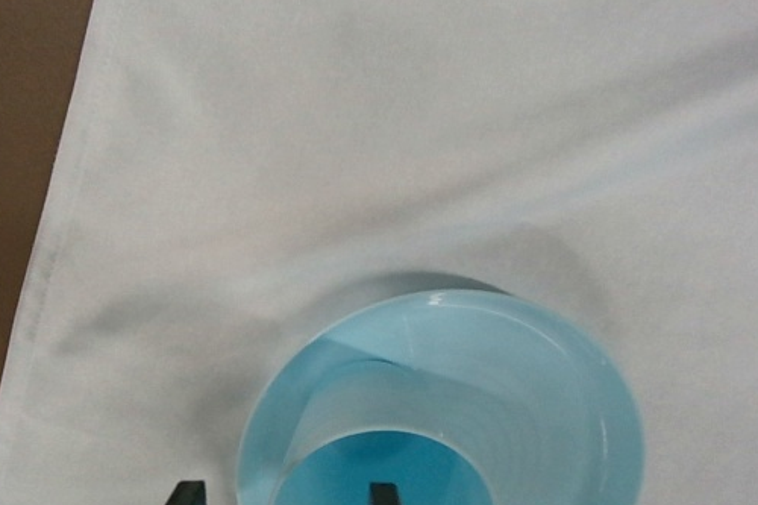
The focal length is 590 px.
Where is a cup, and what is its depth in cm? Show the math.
Location: (473, 399)
Edge pixels: (239, 489), (636, 409)
Span in pixels = sqrt((636 - 239)^2 + (489 - 409)^2) = 405 px
Actual span ≈ 19.0 cm
Distance = focal length * actual span / span in pixels = 590 * 19.0 / 405 = 27.7 cm
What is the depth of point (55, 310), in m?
0.258
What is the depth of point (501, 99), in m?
0.233
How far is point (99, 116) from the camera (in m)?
0.233
